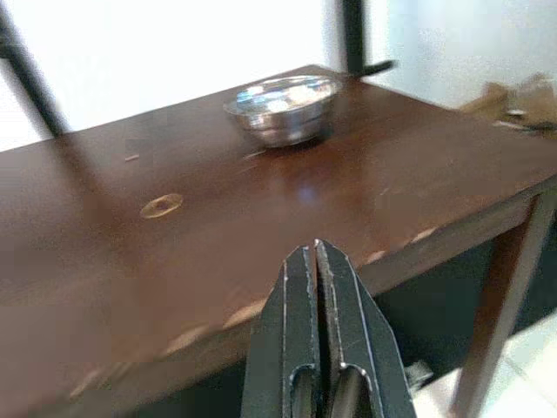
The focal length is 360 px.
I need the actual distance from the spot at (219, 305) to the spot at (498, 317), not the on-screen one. It's about 17.2 inches.
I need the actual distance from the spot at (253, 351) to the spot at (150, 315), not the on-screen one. It's about 9.9 inches.
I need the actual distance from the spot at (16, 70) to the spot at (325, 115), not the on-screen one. It's about 28.5 inches.
